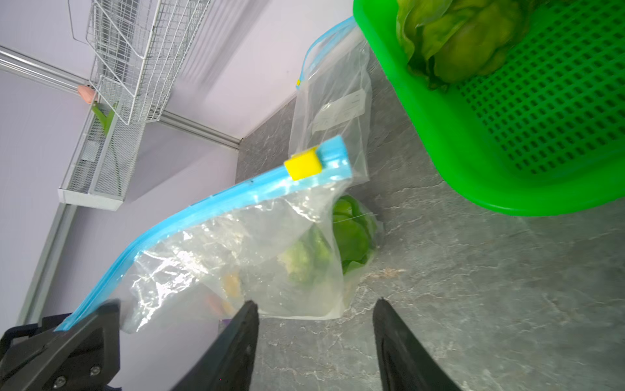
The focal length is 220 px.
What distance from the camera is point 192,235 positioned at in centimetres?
17.2

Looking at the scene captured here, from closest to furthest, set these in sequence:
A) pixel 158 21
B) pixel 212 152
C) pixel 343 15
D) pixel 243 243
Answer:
pixel 243 243
pixel 158 21
pixel 343 15
pixel 212 152

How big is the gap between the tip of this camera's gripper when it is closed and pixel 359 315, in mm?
262

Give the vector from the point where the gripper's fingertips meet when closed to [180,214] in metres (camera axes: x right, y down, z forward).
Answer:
(-0.104, -0.033, 0.073)

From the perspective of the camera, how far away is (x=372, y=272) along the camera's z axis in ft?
1.040

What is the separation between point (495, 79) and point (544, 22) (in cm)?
6.0

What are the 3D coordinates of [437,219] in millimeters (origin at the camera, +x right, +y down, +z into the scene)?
(153, 34, 270)

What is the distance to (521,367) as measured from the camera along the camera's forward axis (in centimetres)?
19.5

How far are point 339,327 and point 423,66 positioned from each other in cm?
35.1

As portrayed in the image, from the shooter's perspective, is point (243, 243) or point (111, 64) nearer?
point (243, 243)

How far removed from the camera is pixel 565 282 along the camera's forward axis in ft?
0.612

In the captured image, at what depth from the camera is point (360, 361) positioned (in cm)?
30.3

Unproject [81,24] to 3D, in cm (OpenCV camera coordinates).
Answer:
(-48.4, -31.9, 45.3)

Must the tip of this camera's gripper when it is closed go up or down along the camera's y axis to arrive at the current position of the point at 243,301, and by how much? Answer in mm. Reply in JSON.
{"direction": "down", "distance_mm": 49}

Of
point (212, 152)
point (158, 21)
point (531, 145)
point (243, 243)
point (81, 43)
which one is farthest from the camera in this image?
point (212, 152)

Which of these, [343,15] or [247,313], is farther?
[343,15]

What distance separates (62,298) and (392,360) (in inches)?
29.63

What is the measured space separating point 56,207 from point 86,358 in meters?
0.550

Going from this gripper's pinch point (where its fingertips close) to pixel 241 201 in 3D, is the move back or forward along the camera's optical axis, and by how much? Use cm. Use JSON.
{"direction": "forward", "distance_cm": 5.7}

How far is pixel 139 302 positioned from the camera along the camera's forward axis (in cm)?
18.7

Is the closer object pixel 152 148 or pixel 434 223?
pixel 434 223

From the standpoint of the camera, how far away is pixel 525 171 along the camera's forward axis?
0.215 m

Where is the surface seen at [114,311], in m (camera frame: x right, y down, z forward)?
(-0.167, 0.095, 0.183)

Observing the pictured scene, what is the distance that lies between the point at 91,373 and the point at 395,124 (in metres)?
0.422

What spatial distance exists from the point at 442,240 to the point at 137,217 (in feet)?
2.458

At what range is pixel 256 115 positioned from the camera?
2.342 ft

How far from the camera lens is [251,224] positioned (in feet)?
0.538
